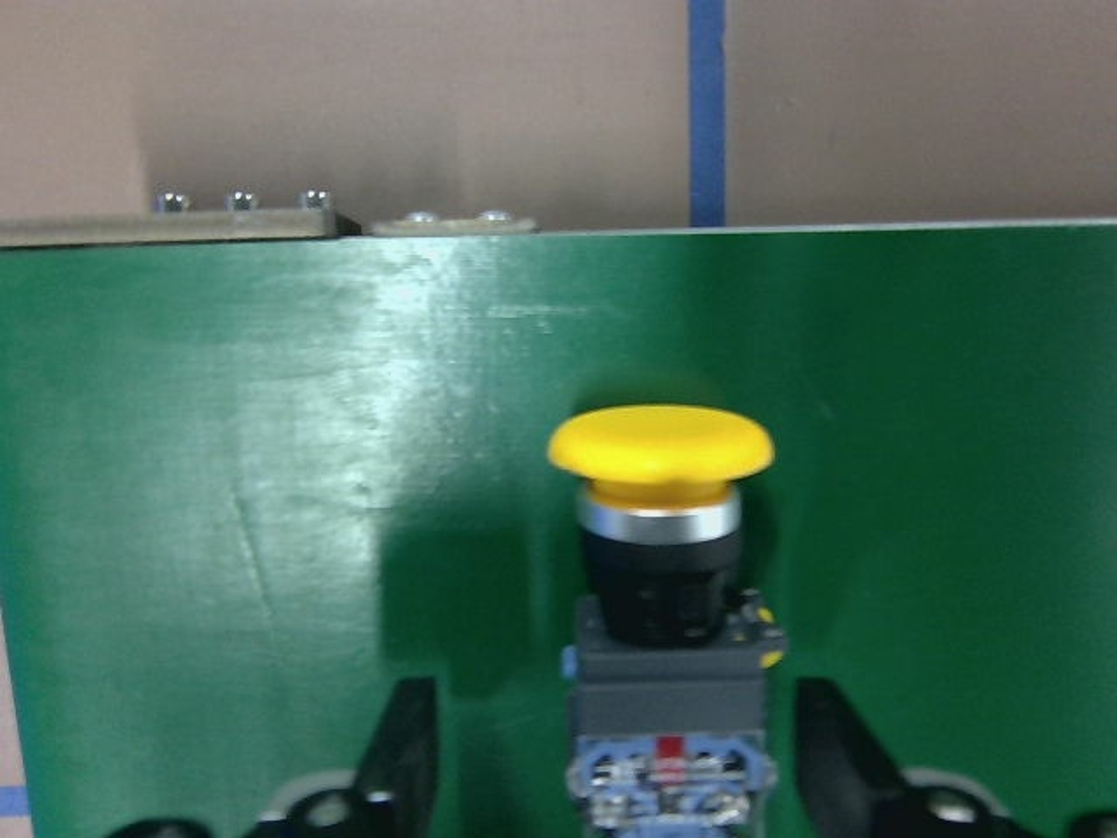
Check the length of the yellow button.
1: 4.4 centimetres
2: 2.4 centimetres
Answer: 1
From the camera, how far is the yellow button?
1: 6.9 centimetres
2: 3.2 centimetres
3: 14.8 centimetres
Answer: 3
